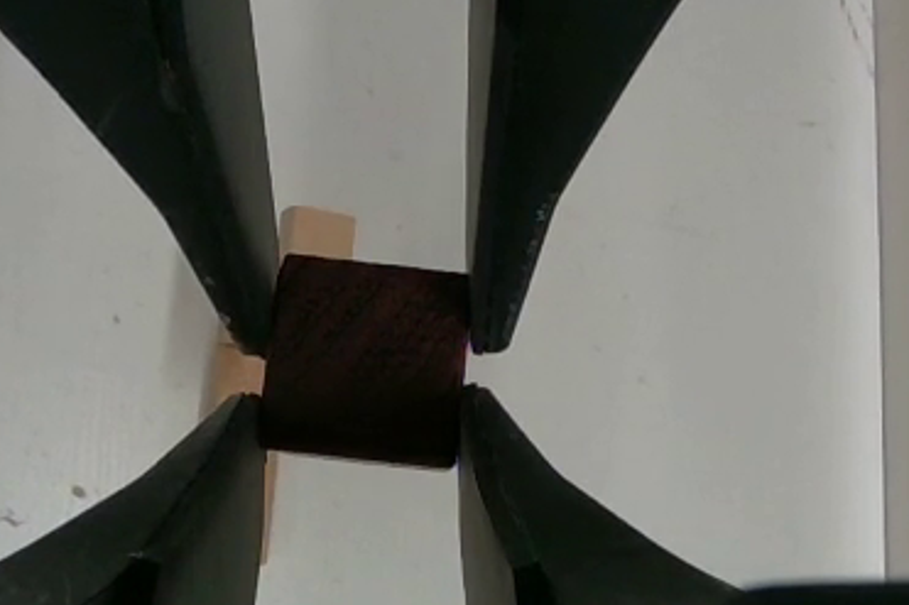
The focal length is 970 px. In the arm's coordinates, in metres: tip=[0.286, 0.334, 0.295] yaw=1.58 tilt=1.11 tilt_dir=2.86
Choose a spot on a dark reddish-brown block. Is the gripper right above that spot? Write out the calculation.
Dark reddish-brown block: pixel (368, 356)
Going straight down, the gripper lands at: (363, 416)
Error right in the picture ≈ -0.001 m
Error up in the picture ≈ 0.009 m
Picture right, in the arm's axes = (cos(yaw), sin(yaw)) = (cos(1.58), sin(1.58)) = (-0.009, 1.000)
Picture up, in the arm's axes = (-sin(yaw), cos(yaw)) = (-1.000, -0.009)
Move = error right * picture right + error up * picture up = -0.001 * (-0.009, 1.000) + 0.009 * (-1.000, -0.009) = (-0.009, -0.001) m
Target = tip + move = (0.286, 0.334) + (-0.009, -0.001) = (0.277, 0.333) m
Length of the move = sqrt((-0.009)^2 + (-0.001)^2) = 0.009 m
Lined up (within 0.02 m)? 0.009 < 0.02, so yes
